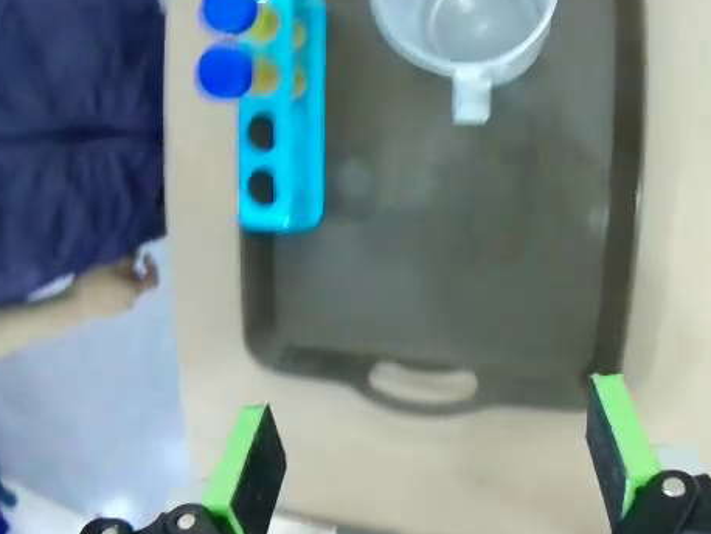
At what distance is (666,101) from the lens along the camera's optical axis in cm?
33.9

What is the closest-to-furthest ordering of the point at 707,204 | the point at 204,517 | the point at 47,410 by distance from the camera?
1. the point at 204,517
2. the point at 707,204
3. the point at 47,410

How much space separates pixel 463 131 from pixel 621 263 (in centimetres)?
14.4

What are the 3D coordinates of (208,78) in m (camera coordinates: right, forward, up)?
(-0.086, 0.308, 0.109)

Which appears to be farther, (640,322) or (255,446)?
(640,322)

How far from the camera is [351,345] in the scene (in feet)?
1.467

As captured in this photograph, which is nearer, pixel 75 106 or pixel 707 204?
pixel 707 204

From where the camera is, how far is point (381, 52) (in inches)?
15.28

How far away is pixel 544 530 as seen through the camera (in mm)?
436

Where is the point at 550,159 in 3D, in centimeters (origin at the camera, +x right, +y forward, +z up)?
(13.5, 36.9, 7.4)

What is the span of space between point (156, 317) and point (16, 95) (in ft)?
4.407

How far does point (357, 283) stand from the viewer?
1.421ft

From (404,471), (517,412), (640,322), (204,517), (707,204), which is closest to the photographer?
(204,517)

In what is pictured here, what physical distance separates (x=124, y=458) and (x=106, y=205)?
1677 millimetres

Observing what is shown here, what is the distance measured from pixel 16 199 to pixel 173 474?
1.634 m

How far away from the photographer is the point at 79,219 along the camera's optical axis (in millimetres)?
485

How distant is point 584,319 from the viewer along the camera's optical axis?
1.268 feet

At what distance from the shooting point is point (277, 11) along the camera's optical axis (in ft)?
1.134

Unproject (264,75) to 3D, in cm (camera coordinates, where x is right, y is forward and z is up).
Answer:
(-6.0, 35.1, 12.5)

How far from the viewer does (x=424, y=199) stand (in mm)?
403

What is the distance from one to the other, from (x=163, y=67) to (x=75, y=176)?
0.474ft

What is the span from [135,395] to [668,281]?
1.754 m

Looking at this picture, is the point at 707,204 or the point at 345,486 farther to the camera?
the point at 345,486
